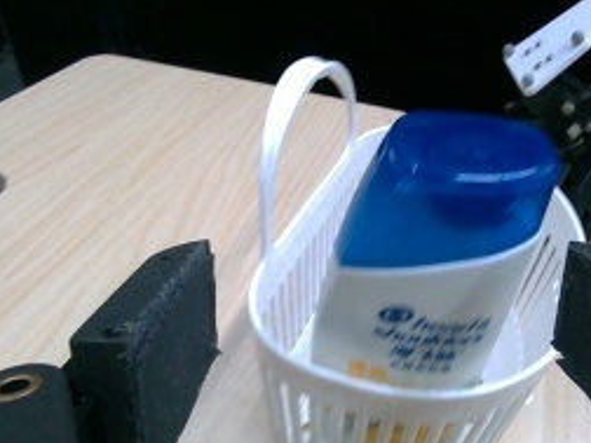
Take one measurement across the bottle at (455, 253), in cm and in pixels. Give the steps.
Physical span ~ 5.0 cm
Endpoints: (346, 218), (522, 275)
Apparent span = sqrt((522 - 346)**2 + (275 - 218)**2) = 185 px
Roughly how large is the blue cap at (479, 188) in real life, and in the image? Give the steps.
Physical span ~ 4.8 cm
Endpoints: (359, 188), (552, 188)
Apparent span = 552 - 359 = 193 px
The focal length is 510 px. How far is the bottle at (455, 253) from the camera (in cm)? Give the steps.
Distance = focal length * physical span / apparent span = 510 * 5.0 / 185 = 13.8 cm
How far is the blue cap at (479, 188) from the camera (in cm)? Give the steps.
Distance = focal length * physical span / apparent span = 510 * 4.8 / 193 = 12.7 cm
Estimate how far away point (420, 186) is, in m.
0.12
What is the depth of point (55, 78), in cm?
50.2
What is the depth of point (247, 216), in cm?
36.2
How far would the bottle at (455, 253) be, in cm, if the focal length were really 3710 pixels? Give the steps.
Distance = focal length * physical span / apparent span = 3710 * 5.0 / 185 = 100.3 cm
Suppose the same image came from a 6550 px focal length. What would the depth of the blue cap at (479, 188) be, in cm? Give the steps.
Distance = focal length * physical span / apparent span = 6550 * 4.8 / 193 = 162.9 cm
